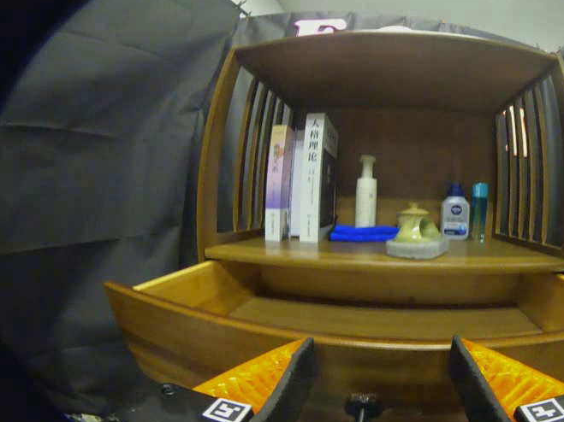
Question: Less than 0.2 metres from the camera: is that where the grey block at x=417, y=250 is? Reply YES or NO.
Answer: NO

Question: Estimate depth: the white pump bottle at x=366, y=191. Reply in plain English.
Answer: In camera coordinates, the white pump bottle at x=366, y=191 has a depth of 0.56 metres.

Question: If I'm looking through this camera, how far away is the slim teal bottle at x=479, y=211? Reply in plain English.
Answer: The depth of the slim teal bottle at x=479, y=211 is 0.48 metres.

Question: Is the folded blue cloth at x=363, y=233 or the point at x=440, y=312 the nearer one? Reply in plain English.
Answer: Looking at the folded blue cloth at x=363, y=233 and the point at x=440, y=312, the camera sits closer to the point at x=440, y=312.

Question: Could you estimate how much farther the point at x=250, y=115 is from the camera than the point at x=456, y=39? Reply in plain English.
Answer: The depth gap between the point at x=456, y=39 and the farther point at x=250, y=115 is 0.22 metres.

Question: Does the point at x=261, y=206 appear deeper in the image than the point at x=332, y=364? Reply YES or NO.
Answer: YES

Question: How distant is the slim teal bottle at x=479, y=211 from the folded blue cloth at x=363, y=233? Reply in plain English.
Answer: The folded blue cloth at x=363, y=233 and the slim teal bottle at x=479, y=211 are 0.26 metres apart.

